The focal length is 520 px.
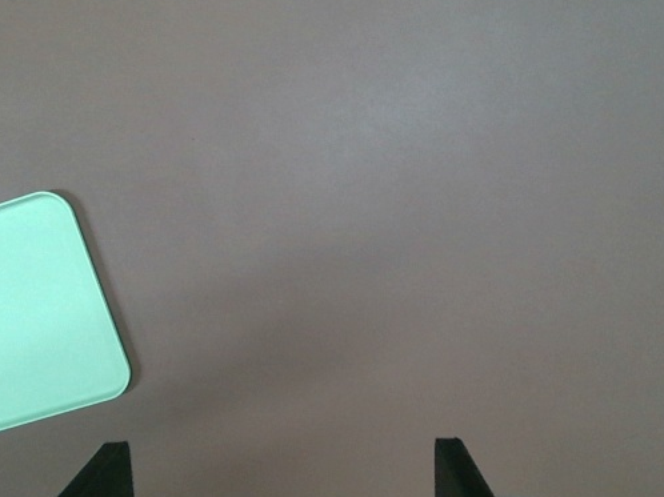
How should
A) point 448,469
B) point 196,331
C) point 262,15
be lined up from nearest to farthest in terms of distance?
point 448,469 < point 262,15 < point 196,331

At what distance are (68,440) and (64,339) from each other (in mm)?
136

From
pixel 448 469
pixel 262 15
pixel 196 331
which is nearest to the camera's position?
pixel 448 469

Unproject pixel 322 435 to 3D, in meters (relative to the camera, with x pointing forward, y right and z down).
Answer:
(0.640, -0.013, 0.234)

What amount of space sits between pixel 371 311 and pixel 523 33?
35.7 cm

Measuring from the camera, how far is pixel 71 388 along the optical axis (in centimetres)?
62.9

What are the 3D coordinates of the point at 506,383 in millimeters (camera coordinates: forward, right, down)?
(631, 212, 165)

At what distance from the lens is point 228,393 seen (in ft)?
2.079

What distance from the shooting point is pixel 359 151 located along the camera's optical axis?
59.7 centimetres

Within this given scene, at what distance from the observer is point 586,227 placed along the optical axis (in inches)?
23.92

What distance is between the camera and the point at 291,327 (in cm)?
62.3

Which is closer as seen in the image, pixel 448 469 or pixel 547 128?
pixel 448 469

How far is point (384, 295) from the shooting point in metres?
0.618

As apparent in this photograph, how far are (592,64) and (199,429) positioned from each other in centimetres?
63.4

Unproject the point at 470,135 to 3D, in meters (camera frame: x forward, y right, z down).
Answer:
(0.595, 0.157, -0.129)

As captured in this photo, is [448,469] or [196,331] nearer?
[448,469]

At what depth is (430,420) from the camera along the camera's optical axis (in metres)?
0.637

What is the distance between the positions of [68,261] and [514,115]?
550mm

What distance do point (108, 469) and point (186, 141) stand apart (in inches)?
20.17

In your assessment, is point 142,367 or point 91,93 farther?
point 142,367

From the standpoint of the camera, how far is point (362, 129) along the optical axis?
23.40 inches

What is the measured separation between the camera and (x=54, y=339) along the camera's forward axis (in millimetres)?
621

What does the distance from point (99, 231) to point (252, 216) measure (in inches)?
7.31
